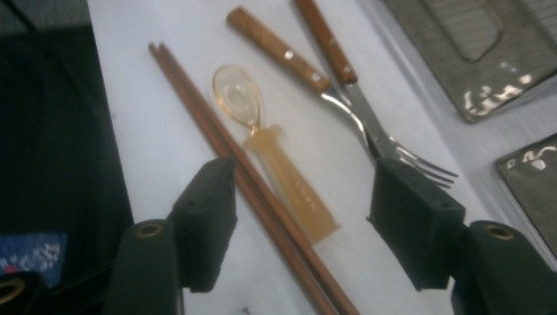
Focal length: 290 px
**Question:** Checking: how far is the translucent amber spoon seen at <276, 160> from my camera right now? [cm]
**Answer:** 18.4 cm

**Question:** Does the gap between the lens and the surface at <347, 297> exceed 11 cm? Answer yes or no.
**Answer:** yes

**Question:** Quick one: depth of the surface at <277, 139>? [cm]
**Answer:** 19.7 cm

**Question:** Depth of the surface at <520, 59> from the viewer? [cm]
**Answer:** 16.7 cm

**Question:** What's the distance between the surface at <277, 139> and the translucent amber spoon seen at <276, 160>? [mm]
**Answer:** 19 mm

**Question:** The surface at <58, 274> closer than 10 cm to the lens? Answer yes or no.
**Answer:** no

